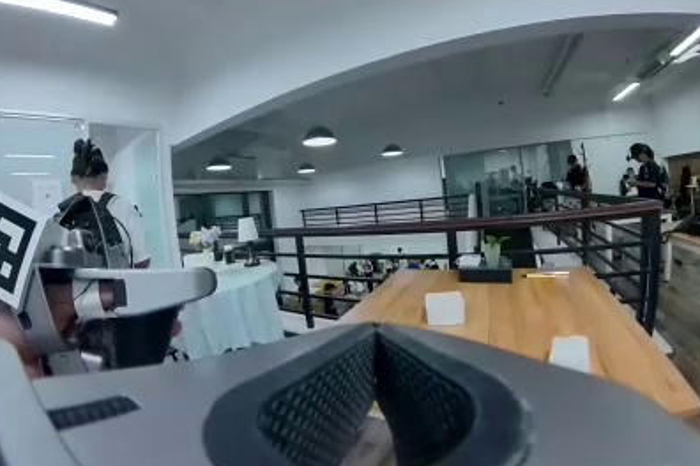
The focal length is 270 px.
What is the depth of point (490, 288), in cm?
110.5
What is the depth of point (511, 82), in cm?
526.5
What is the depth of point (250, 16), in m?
2.376
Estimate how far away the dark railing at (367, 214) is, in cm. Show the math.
True size: about 468.8 cm
Edges: (303, 221), (467, 205)
Size in pixels = sqrt((467 - 303)^2 + (221 - 205)^2) = 165 px
Depth = focal length * true size / size in pixels = 270 * 468.8 / 165 = 767.1 cm
